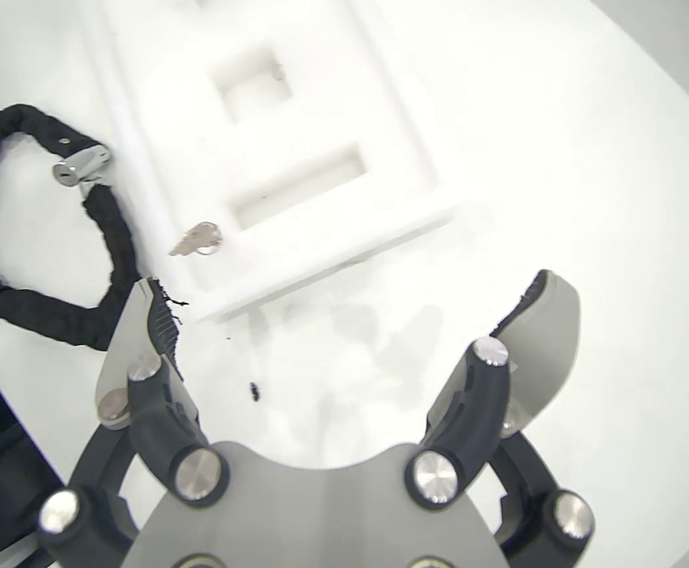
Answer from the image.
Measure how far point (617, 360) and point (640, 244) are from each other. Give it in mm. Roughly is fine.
88 millimetres
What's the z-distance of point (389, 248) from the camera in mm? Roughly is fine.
233 millimetres
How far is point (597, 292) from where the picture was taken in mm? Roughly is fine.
229 millimetres
